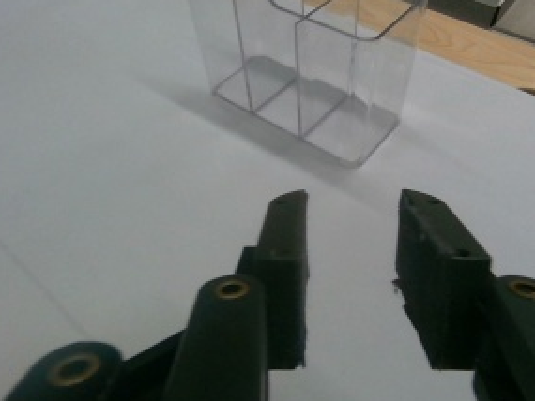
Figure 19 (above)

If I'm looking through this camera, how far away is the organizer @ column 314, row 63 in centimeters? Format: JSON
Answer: {"answer_cm": 20.7}
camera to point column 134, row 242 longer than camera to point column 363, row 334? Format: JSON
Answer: {"answer": true}
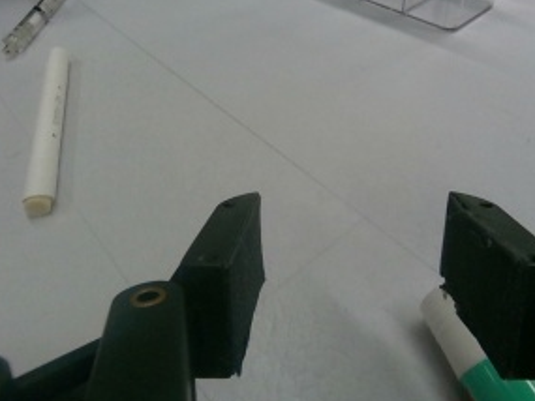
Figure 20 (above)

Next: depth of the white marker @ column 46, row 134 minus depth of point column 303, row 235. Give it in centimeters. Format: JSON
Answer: {"answer_cm": 5.2}
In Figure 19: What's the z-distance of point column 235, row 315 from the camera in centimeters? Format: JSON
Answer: {"answer_cm": 6.5}
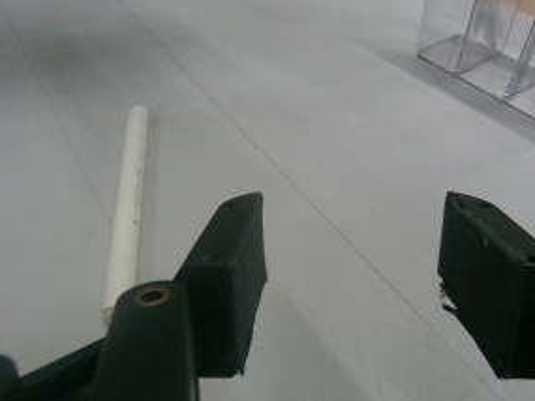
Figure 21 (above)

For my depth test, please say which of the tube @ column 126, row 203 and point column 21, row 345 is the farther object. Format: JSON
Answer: {"answer": "tube @ column 126, row 203"}
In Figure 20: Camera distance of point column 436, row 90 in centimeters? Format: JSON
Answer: {"answer_cm": 22.9}
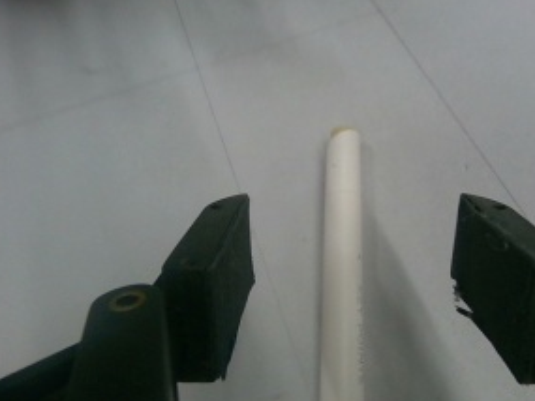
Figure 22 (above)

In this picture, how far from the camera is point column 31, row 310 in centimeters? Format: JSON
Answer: {"answer_cm": 14.7}
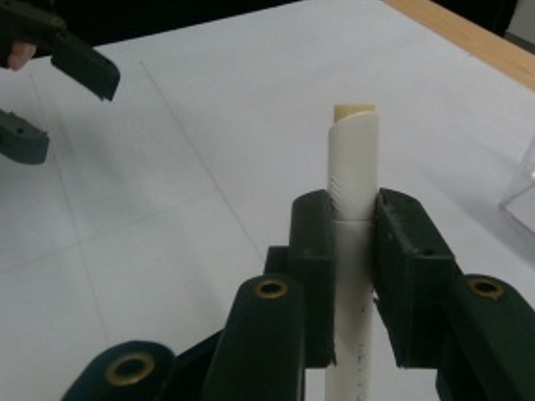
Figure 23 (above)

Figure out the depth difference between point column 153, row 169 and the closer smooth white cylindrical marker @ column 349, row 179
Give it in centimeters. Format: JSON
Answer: {"answer_cm": 21.4}
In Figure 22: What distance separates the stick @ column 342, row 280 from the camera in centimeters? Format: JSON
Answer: {"answer_cm": 12.4}
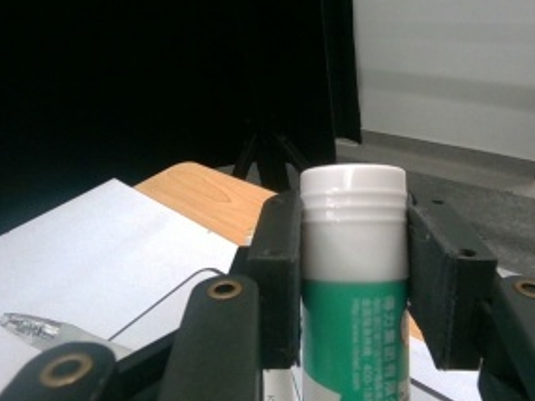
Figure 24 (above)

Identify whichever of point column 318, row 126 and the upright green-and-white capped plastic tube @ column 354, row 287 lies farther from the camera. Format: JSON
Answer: {"answer": "point column 318, row 126"}
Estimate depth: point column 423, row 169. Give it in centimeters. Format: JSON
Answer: {"answer_cm": 155.6}
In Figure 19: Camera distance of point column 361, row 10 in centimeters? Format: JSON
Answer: {"answer_cm": 23.4}
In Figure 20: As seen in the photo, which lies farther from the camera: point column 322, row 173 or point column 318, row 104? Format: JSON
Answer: {"answer": "point column 318, row 104"}
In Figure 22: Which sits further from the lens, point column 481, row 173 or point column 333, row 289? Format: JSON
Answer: {"answer": "point column 481, row 173"}
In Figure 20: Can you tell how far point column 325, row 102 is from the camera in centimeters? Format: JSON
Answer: {"answer_cm": 23.5}
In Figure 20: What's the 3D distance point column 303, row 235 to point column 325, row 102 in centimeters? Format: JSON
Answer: {"answer_cm": 9.5}
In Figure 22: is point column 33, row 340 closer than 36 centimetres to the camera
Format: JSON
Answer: {"answer": true}
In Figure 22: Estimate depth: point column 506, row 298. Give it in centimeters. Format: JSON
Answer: {"answer_cm": 7.2}
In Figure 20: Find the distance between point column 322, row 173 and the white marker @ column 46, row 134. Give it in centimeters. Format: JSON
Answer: {"answer_cm": 14.6}
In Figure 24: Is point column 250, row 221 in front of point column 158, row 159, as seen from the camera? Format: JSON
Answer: {"answer": true}
